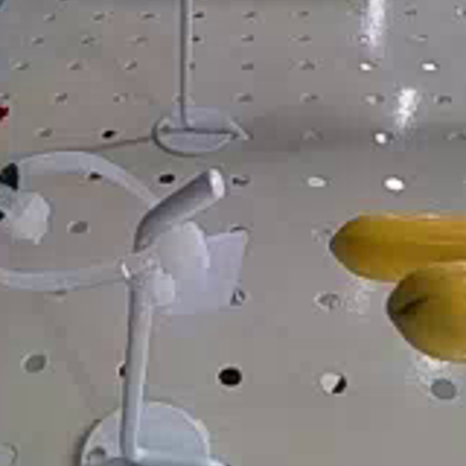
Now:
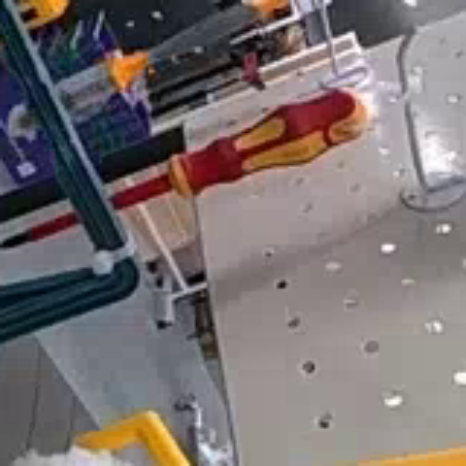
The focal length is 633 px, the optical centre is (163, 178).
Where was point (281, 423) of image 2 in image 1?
[9, 38]
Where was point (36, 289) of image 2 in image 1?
out of view
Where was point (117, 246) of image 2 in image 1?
out of view
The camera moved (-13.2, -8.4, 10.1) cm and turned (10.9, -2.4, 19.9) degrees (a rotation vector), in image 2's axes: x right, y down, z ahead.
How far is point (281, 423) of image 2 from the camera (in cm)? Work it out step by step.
Same point in image 1: (9, 38)
Lens distortion: small
With the camera's turn undone = (9, 38) rotated by (-10.9, 2.4, -19.9) degrees = (22, 213)
Disparity in x = 22 - 281 = -259 px
Pixels from centre = 22 - 163 = -141 px
Depth = (focal length · move right - pixels from centre · move ahead) / disparity = (633 · (-13.2) - (-141) · 10.1) / (-259) = (-8355.6 - (-1424.1)) / (-259) = -6931.5 / (-259) = 26.8 cm
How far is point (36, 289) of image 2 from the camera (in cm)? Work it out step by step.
Same point in image 1: out of view, so can't triangulate
Depth by eye ≈ 25.2 cm
